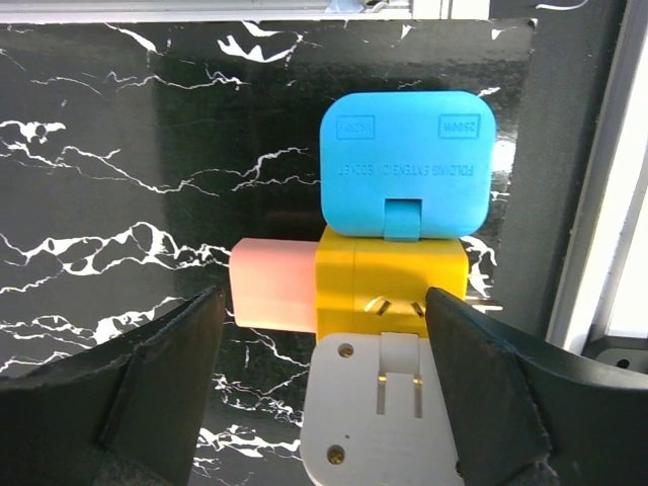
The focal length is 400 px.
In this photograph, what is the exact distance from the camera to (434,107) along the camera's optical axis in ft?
0.454

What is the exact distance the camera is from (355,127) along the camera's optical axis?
0.145 metres

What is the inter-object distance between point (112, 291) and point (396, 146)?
0.647 feet

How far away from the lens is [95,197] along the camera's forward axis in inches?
8.77

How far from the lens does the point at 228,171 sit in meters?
0.207

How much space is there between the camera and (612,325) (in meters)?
0.210

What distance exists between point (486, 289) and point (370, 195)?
0.332 ft

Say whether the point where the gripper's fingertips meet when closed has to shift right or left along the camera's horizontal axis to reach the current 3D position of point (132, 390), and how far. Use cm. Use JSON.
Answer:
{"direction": "left", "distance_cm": 3.9}

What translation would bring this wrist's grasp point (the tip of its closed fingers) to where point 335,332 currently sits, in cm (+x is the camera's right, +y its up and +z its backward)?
(0.5, -1.5, -1.1)

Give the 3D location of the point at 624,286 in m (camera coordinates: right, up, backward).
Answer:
(0.152, -0.020, -0.201)

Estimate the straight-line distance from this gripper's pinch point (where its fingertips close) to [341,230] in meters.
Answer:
0.028

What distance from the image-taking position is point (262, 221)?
0.704ft

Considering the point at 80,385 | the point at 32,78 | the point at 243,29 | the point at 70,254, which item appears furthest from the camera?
the point at 70,254

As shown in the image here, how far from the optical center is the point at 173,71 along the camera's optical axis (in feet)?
0.634

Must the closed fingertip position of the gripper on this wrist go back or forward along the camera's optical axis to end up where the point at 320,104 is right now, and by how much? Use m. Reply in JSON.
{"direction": "forward", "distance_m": 0.041}

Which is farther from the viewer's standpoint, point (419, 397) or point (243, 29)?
point (243, 29)

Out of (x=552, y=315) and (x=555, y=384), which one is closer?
(x=555, y=384)

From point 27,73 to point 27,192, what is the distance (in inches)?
2.60

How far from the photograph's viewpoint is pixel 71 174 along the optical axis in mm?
220

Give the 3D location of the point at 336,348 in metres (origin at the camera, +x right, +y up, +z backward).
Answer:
(0.003, -0.037, -0.146)

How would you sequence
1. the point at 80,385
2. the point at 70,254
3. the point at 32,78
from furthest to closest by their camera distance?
the point at 70,254 → the point at 32,78 → the point at 80,385

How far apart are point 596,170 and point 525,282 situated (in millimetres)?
67

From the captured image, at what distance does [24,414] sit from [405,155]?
127mm

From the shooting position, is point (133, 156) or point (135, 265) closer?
point (133, 156)

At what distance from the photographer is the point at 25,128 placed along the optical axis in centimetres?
21.4

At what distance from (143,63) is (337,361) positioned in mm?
171

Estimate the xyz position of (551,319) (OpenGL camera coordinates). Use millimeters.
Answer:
(129, -42, -227)
